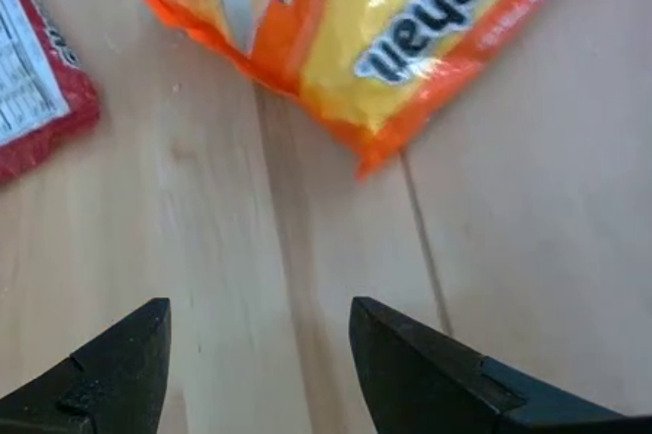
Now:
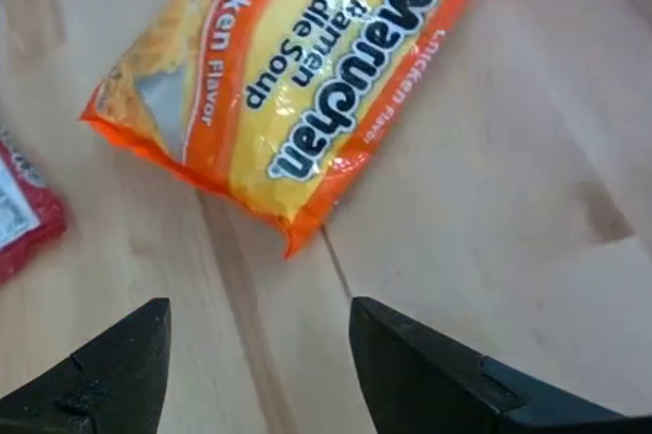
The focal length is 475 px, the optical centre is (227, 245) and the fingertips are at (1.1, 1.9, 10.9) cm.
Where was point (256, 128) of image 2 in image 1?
[346, 13]
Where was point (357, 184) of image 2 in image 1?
[458, 98]
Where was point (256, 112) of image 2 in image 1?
out of view
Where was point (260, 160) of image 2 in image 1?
[346, 53]
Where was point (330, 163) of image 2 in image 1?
[430, 68]
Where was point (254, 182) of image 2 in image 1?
[334, 80]
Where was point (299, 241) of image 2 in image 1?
[376, 160]
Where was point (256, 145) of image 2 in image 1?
[343, 35]
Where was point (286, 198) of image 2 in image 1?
[370, 105]
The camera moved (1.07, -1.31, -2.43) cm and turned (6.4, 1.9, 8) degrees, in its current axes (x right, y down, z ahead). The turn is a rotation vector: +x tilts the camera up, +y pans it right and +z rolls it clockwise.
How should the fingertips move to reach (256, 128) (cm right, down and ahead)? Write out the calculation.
Match in image 1: (346, 13)
Lens distortion: small
With the camera's turn undone = (346, 13) rotated by (-6.4, -1.9, -8) degrees = (296, 64)
Parallax in y = 64 − 128 = -64 px
Pixels from centre = 64 − 245 = -181 px
Depth = (focal length × move down − pixels from centre × move ahead) / parallax = (475 × (-1.31) − (-181) × (-2.43)) / (-64) = (-622.25 − 439.83) / (-64) = -1062.08 / (-64) = 16.6 cm
Right of the camera = (x − centre x) × depth / focal length = (256 − 227) × 16.6 / 475 = 1.0 cm
Down from the camera = (y − centre y) × depth / focal length = (128 − 245) × 16.6 / 475 = -4.1 cm
From the fingertips = (right, down, depth) − fingertips = (1.0, -4.1, 16.6) − (1.1, 1.9, 10.9) = (-0.1, -6.0, 5.7) cm
Would closing now pinch that exact spot? no
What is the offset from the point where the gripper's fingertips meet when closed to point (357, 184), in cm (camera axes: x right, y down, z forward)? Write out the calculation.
Match in image 1: (458, 98)
Lens distortion: small
With the camera's turn undone = (458, 98) rotated by (-6.4, -1.9, -8) degrees = (414, 128)
Parallax in x = 414 − 357 = 57 px
Pixels from centre = 414 − 227 = 187 px
Depth = (focal length × move right − pixels from centre × move ahead) / parallax = (475 × 1.07 − 187 × (-2.43)) / 57 = (508.25 − (-454.41)) / 57 = 962.66 / 57 = 16.9 cm
Right of the camera = (x − centre x) × depth / focal length = (357 − 227) × 16.9 / 475 = 4.6 cm
Down from the camera = (y − centre y) × depth / focal length = (184 − 245) × 16.9 / 475 = -2.2 cm
From the fingertips = (right, down, depth) − fingertips = (4.6, -2.2, 16.9) − (1.1, 1.9, 10.9) = (3.5, -4.1, 6.0) cm
Would closing now pinch that exact spot? no
